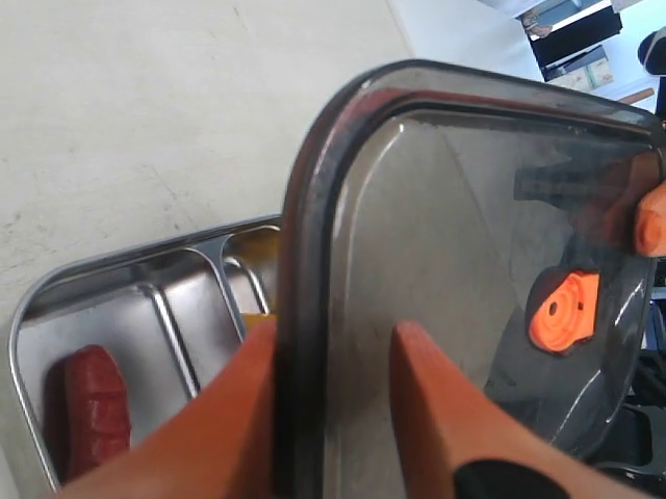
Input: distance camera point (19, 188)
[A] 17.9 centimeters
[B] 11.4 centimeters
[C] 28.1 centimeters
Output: C
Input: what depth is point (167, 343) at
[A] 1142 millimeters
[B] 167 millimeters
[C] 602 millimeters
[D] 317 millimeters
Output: D
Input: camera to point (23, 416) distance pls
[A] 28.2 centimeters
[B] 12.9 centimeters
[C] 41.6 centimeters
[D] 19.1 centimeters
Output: D
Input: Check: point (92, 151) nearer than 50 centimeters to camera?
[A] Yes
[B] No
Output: A
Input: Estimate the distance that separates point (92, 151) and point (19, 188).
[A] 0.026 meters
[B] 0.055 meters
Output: B
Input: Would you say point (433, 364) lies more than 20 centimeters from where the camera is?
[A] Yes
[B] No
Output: B
